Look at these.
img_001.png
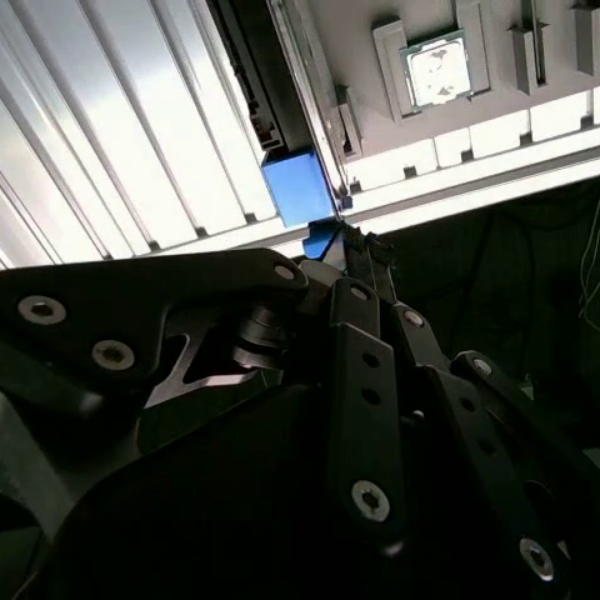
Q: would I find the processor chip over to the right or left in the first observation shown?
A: right
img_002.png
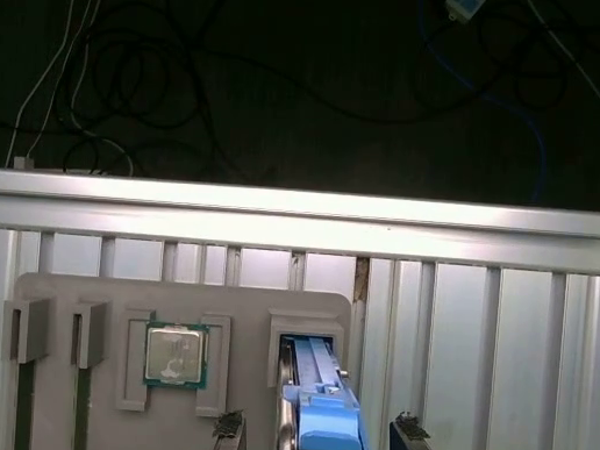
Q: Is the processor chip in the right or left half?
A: left
